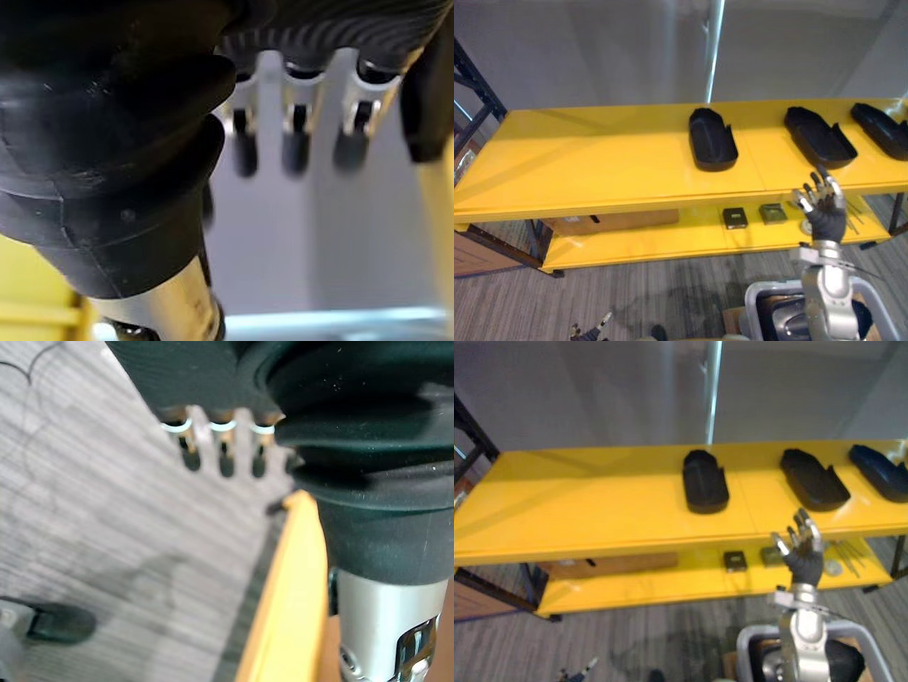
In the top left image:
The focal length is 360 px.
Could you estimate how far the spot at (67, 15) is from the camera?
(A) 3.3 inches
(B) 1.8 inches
(B) 1.8 inches

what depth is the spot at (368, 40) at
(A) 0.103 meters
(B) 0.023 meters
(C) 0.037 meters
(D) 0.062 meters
(A) 0.103 meters

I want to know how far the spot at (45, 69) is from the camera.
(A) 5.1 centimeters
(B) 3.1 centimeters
(A) 5.1 centimeters

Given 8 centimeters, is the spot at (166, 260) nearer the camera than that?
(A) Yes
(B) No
(B) No

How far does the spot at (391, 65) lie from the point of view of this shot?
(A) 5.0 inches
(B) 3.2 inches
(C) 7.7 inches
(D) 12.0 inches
(A) 5.0 inches

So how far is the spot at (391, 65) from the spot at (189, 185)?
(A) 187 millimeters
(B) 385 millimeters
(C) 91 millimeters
(C) 91 millimeters

